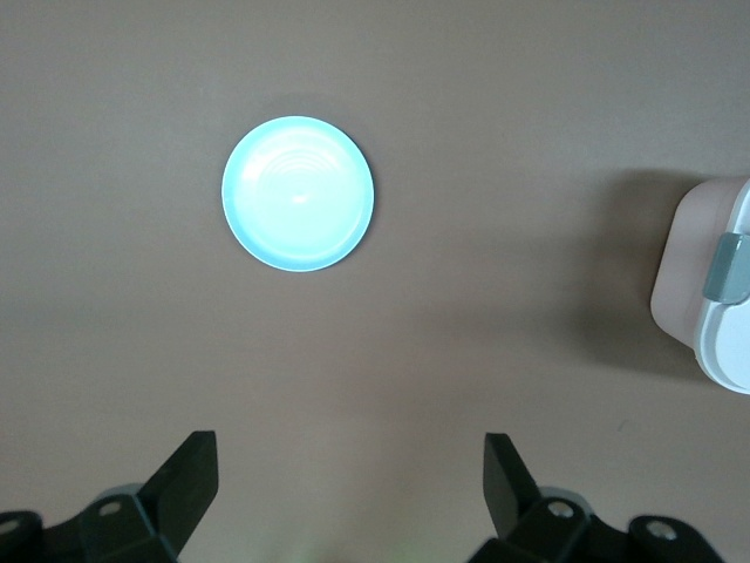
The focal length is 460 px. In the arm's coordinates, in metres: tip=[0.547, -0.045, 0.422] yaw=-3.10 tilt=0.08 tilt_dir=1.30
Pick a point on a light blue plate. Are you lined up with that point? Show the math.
Light blue plate: at (298, 194)
Going straight down, the gripper lands at: (379, 280)
Offset right in the picture ≈ -0.096 m
Offset up in the picture ≈ 0.111 m
Picture right, in the arm's axes = (cos(yaw), sin(yaw)) = (cos(-3.10), sin(-3.10)) = (-0.999, -0.042)
Picture up, in the arm's axes = (-sin(yaw), cos(yaw)) = (0.042, -0.999)
Move = offset right × picture right + offset up × picture up = -0.096 × (-0.999, -0.042) + 0.111 × (0.042, -0.999) = (0.101, -0.107) m
New position = tip + move = (0.547, -0.045) + (0.101, -0.107) = (0.648, -0.152) m
Length of the move = √(0.101² + (-0.107)²) = 0.147 m
Lined up (within 0.02 m)? 0.147 ≥ 0.02, so no
